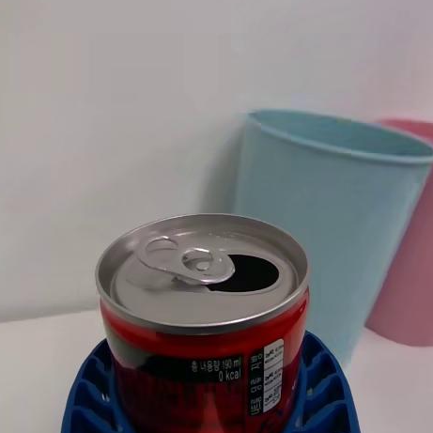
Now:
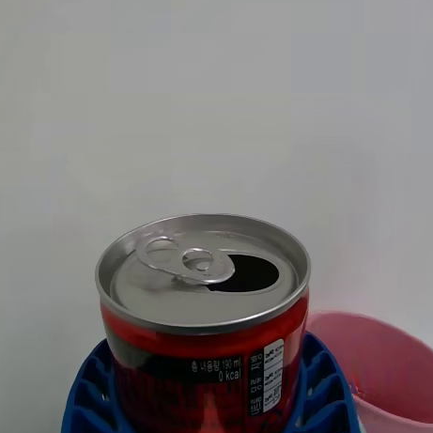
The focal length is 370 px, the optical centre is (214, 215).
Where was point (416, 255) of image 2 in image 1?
out of view
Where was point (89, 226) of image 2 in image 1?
out of view
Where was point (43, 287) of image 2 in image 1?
[172, 12]
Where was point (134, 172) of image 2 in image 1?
out of view
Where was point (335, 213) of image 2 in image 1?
[422, 3]
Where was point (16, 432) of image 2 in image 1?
[149, 147]
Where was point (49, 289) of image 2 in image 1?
[176, 15]
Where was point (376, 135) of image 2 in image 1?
out of view
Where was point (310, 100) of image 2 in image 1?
out of view
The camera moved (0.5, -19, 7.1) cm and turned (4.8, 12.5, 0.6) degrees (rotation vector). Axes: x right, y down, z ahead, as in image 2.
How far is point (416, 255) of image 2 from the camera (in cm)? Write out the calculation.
Same point in image 1: out of view, so can't triangulate
Estimated depth ≈ 50.1 cm
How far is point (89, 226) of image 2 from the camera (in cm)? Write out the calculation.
Same point in image 1: out of view, so can't triangulate
Estimated depth ≈ 23.7 cm
